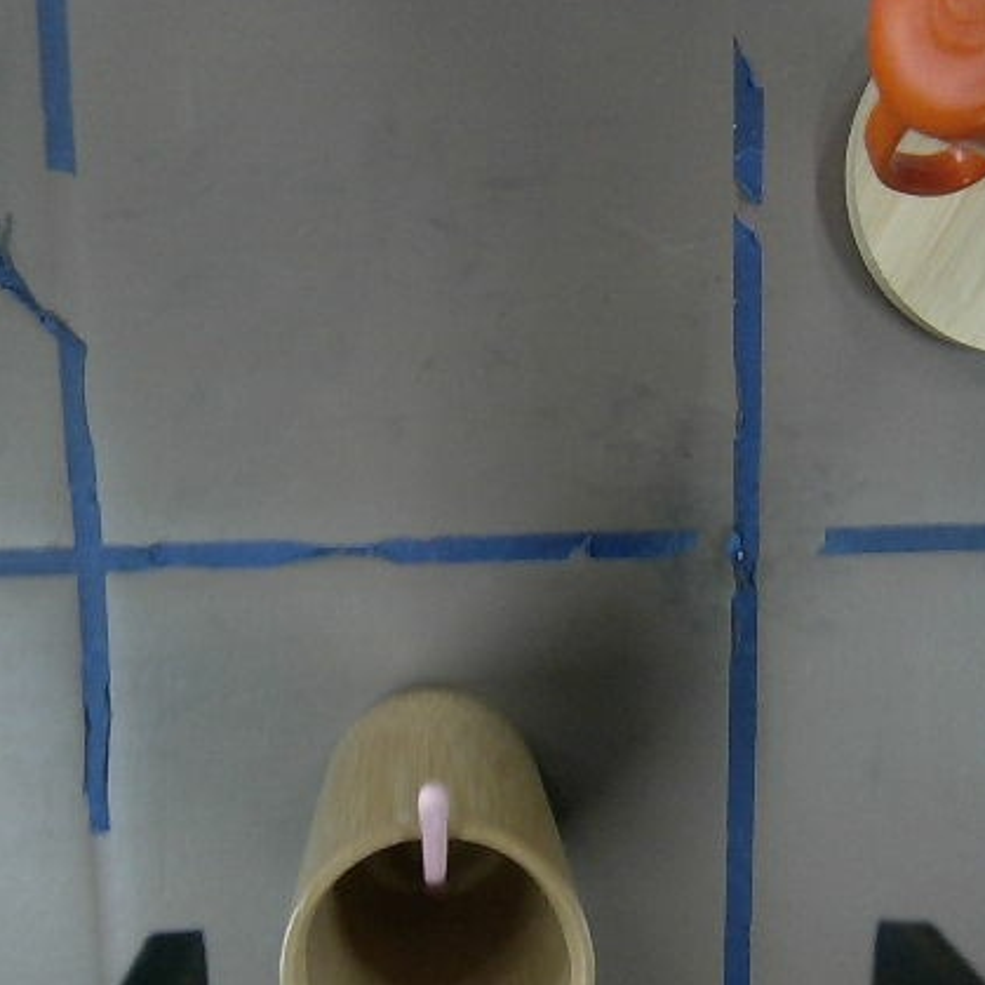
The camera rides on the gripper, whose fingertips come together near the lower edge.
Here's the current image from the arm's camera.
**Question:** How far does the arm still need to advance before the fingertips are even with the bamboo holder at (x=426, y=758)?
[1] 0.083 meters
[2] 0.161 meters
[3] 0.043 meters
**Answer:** [2] 0.161 meters

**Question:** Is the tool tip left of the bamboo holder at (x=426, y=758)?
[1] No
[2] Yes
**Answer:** [1] No

